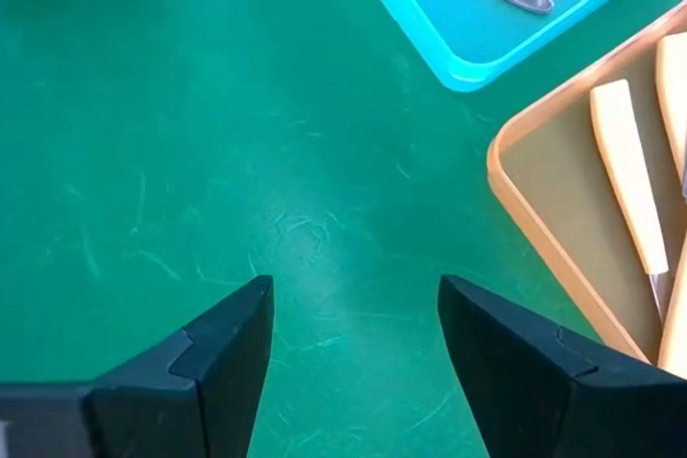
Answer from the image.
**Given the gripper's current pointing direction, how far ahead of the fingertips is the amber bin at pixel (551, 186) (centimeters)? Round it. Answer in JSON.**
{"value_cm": 15}

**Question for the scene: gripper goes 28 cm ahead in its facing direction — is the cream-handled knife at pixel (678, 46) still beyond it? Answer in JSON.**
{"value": false}

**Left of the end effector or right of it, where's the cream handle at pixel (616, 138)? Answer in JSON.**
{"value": "right"}

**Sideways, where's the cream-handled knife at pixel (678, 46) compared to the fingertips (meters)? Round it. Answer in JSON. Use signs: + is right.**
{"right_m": 0.19}

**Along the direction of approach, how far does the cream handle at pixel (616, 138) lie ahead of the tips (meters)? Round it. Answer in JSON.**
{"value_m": 0.14}

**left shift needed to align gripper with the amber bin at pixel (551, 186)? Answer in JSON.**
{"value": false}

